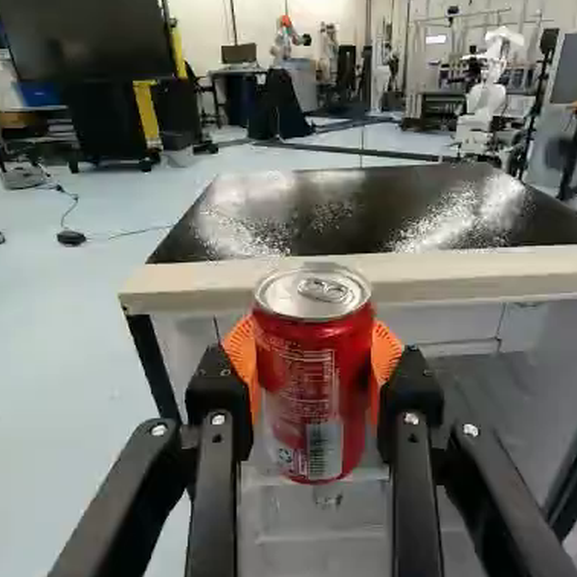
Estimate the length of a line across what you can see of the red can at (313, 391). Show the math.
Real size: about 11.3 cm
Edge pixels: (313, 266), (313, 483)
Size in the image = 483 - 266 = 217 px
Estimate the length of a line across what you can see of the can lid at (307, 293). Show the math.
Real size: about 5.5 cm
Edge pixels: (255, 298), (369, 288)
Size in the image = sqrt((369 - 255)^2 + (298 - 288)^2) = 114 px
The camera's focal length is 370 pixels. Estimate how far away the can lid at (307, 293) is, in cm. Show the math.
Distance from the camera = focal length * real size / size in the image = 370 * 5.5 / 114 = 17.9 cm
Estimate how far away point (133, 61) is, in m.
3.38
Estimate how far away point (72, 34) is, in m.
3.29
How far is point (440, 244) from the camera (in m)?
0.35
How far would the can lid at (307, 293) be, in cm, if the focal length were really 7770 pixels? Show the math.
Distance from the camera = focal length * real size / size in the image = 7770 * 5.5 / 114 = 374.9 cm
